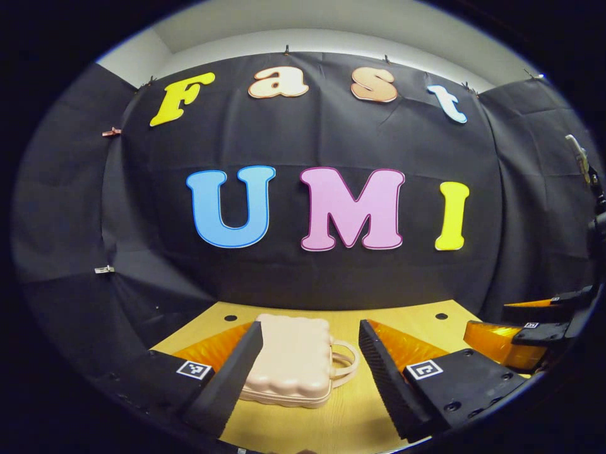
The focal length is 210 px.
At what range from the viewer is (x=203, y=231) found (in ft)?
2.292

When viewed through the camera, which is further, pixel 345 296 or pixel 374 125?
pixel 345 296

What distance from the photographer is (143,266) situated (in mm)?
685

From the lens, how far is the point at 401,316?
67.4 centimetres

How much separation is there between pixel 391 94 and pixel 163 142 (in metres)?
1.041

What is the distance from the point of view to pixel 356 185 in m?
0.658

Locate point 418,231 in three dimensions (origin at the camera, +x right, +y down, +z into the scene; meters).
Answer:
(0.427, 0.018, 0.659)

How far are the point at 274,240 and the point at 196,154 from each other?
0.501 metres

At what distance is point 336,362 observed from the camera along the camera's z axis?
0.431m

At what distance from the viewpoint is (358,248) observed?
687mm

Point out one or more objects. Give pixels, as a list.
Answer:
- wooden table (350, 410)
- small pale pink suitcase (290, 360)

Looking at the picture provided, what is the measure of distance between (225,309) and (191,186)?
0.615 m

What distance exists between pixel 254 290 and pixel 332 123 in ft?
2.642

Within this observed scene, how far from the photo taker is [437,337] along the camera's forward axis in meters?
0.479

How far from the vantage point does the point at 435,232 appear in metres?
0.654

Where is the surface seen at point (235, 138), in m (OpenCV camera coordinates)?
(-0.259, -0.384, 0.675)
